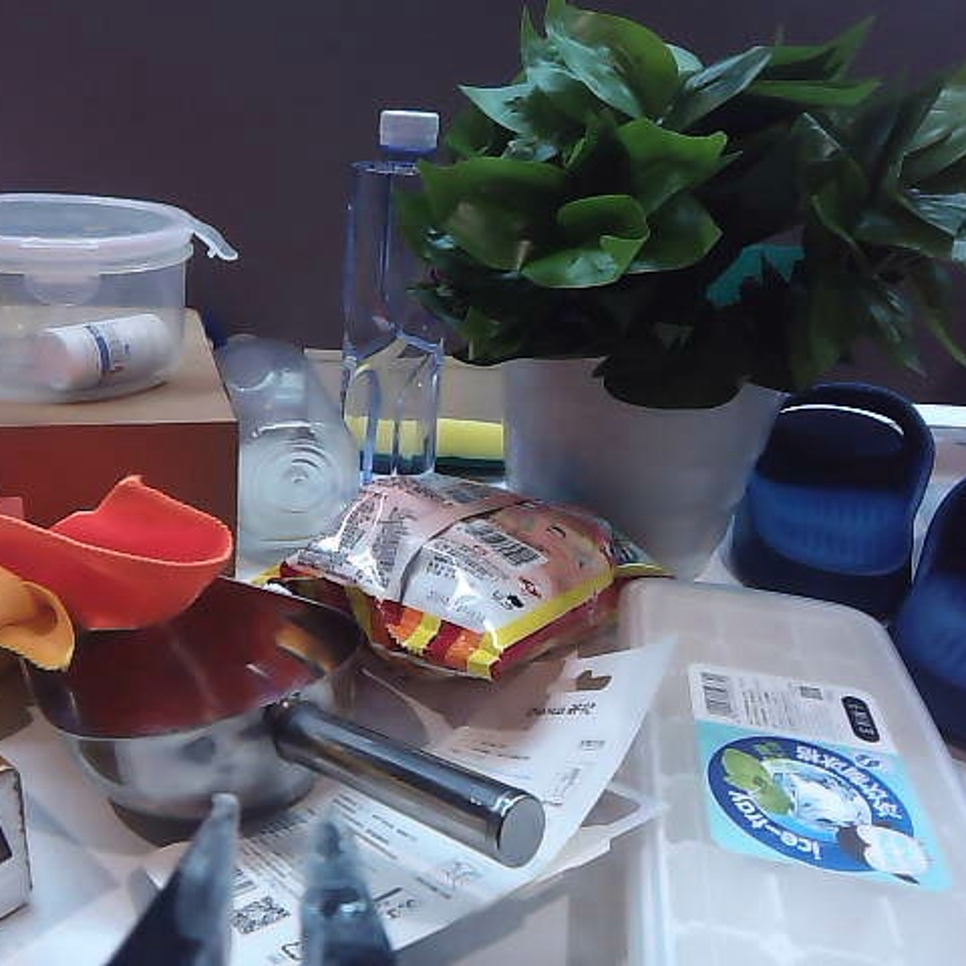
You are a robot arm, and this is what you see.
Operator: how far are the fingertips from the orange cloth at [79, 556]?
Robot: 29.8 centimetres
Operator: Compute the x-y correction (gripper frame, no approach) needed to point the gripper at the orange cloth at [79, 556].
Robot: left: 10.8 centimetres and down: 14.1 centimetres
